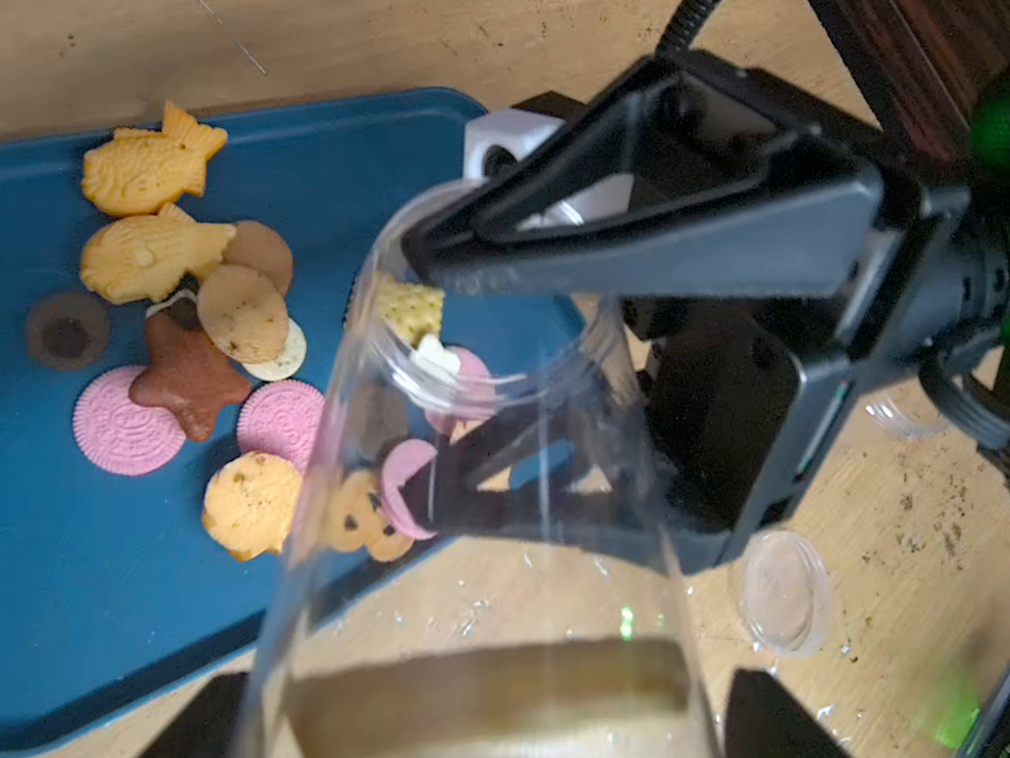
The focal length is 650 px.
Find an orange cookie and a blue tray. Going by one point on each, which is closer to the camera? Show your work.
Orange cookie: at (242, 305), depth ≈ 29.1 cm
Blue tray: at (68, 599), depth ≈ 24.9 cm
Compare the depths: 24.9 < 29.1
Answer: blue tray
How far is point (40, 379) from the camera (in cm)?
26.5
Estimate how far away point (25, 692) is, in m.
0.24
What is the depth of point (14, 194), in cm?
27.9
